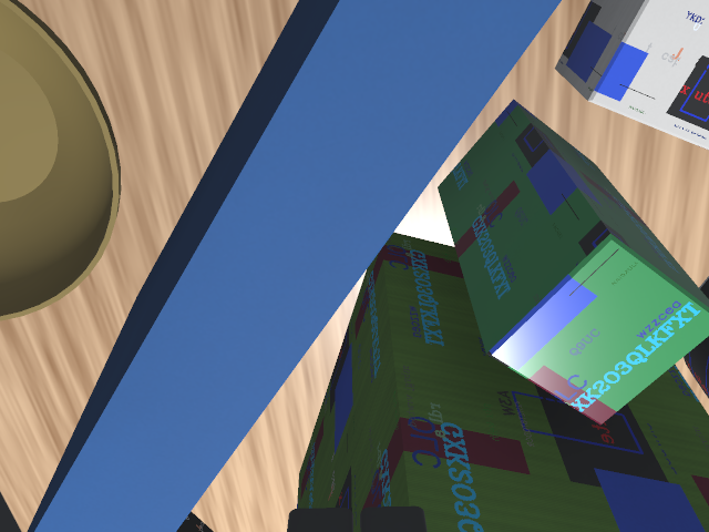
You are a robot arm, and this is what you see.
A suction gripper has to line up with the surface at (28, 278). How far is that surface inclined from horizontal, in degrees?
approximately 56 degrees

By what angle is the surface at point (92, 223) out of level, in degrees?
approximately 53 degrees

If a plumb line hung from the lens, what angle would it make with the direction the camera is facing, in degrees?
approximately 30 degrees

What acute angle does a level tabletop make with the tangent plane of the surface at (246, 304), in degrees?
approximately 0 degrees

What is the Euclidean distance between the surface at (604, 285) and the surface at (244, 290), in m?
approximately 0.082 meters

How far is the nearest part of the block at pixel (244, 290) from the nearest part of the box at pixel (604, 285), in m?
approximately 0.047 meters

